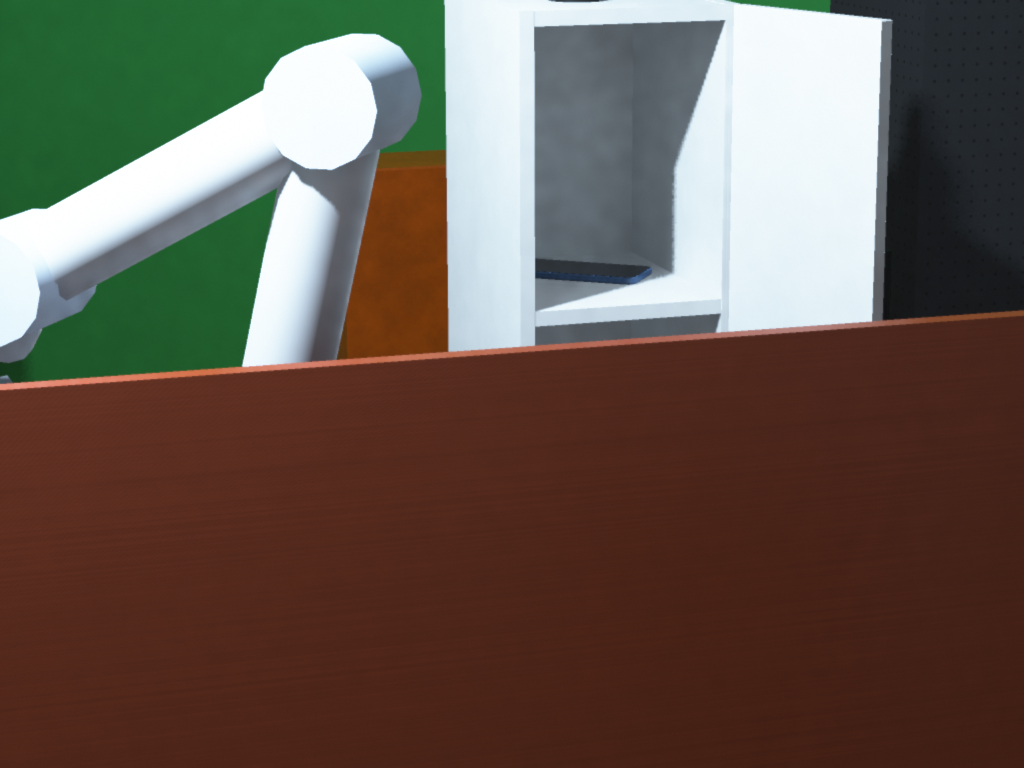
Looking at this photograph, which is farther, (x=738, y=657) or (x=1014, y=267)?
(x=1014, y=267)

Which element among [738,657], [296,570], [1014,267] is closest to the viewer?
[296,570]

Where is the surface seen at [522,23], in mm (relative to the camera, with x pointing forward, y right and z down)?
(2416, 11, -362)

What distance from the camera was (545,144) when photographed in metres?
2.750

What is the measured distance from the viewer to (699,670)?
2122mm

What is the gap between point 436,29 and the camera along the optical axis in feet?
17.142

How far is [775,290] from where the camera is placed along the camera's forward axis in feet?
8.151

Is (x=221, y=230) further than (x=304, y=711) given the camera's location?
Yes

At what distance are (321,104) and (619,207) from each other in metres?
0.811

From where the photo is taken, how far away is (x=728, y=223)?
253.1 cm

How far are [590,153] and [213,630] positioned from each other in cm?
97.5

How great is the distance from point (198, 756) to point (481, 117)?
0.853 m

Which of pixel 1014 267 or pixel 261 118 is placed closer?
pixel 261 118

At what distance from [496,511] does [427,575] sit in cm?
7.9

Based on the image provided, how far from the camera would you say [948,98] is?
3.186m

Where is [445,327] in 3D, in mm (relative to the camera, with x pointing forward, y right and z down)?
(4339, -120, -102)

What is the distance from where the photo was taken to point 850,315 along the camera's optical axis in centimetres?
239.4

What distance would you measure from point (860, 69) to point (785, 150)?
142mm

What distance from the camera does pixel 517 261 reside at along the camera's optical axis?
8.145 ft

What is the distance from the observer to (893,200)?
3.281 m

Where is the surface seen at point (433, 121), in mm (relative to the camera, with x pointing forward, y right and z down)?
(5276, -172, -576)

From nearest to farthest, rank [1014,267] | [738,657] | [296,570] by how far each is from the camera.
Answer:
[296,570] → [738,657] → [1014,267]

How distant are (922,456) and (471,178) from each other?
701 millimetres
